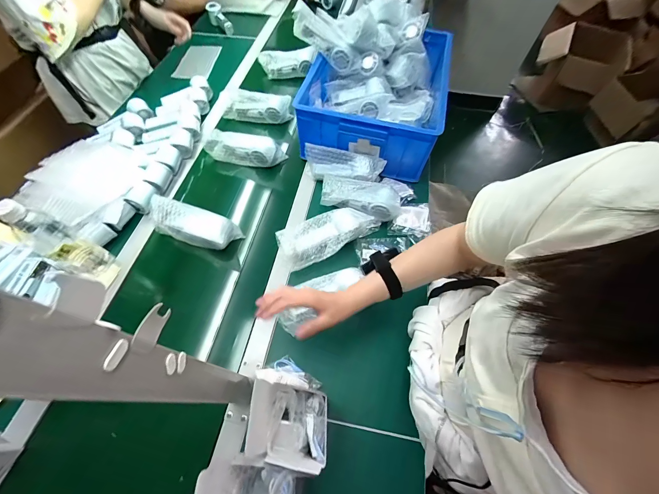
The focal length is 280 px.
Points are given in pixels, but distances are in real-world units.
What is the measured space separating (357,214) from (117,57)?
0.879 m

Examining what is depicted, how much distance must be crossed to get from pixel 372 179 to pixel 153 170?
21.23 inches

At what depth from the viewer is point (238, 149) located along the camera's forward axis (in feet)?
2.426

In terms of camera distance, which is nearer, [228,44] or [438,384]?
[438,384]

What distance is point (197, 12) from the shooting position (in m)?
1.185

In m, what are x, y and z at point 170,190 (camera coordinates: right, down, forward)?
(-0.401, -0.144, 0.700)

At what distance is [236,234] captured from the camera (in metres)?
0.644

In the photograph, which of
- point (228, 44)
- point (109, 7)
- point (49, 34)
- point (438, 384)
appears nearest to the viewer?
point (438, 384)

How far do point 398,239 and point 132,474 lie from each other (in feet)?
3.391

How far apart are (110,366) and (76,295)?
1.772 ft

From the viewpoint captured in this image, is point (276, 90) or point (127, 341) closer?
point (127, 341)

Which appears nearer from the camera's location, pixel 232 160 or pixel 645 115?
pixel 232 160

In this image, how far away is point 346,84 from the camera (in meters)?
0.767

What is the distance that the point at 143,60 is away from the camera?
0.940 m

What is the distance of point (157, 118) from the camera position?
0.814m

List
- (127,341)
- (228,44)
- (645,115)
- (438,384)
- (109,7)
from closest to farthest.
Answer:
1. (127,341)
2. (438,384)
3. (109,7)
4. (228,44)
5. (645,115)

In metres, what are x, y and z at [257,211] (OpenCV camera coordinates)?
(-0.267, -0.132, 1.035)

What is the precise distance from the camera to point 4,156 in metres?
0.839

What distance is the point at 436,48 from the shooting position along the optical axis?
0.796 meters

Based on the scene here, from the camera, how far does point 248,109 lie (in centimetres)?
82.8

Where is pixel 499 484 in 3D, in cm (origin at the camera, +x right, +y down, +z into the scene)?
(14.3, 19.9, 23.3)

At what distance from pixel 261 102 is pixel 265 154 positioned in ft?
0.689

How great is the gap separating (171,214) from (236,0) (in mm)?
1106
